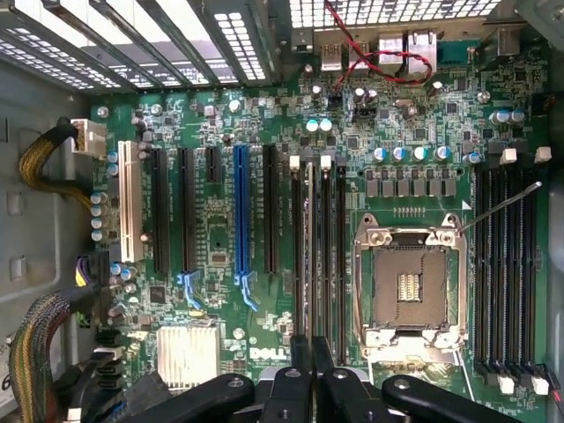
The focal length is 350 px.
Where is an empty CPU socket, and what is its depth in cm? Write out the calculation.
Position in the image: (409, 281)
Endpoints: (410, 248), (410, 329)
Size in pixels = 329 - 248 = 81 px
Real size ~ 5.7 cm
Depth = focal length * real size / size in pixels = 350 * 5.7 / 81 = 24.6 cm
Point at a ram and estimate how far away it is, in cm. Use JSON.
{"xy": [311, 247], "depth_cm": 24.4}
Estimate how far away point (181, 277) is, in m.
0.241
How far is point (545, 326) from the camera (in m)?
0.233
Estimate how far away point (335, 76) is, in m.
0.238
